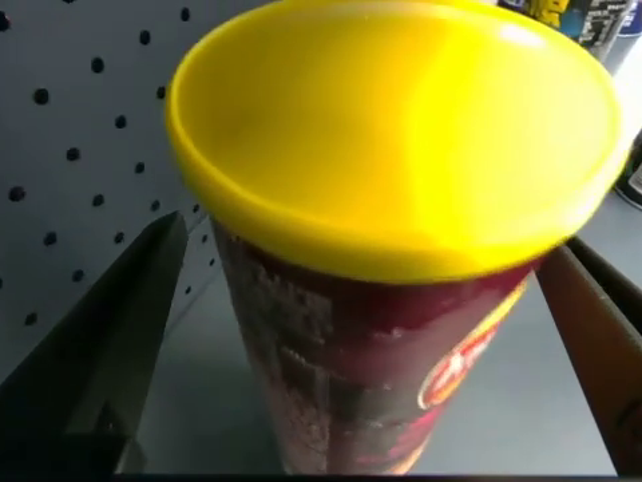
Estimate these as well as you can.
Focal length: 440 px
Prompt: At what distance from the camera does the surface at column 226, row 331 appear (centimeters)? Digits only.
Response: 27.6

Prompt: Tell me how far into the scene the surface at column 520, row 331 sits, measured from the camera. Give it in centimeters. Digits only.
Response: 26.9

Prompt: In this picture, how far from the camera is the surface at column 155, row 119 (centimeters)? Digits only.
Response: 21.2

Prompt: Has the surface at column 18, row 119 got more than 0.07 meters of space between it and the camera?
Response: yes

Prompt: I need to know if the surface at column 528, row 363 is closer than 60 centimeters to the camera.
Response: yes

